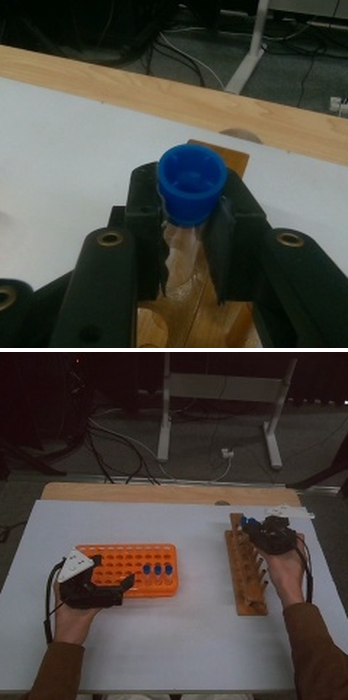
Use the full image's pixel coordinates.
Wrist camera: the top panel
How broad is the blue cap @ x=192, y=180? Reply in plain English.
The span of the blue cap @ x=192, y=180 from edge to edge is 1.8 cm.
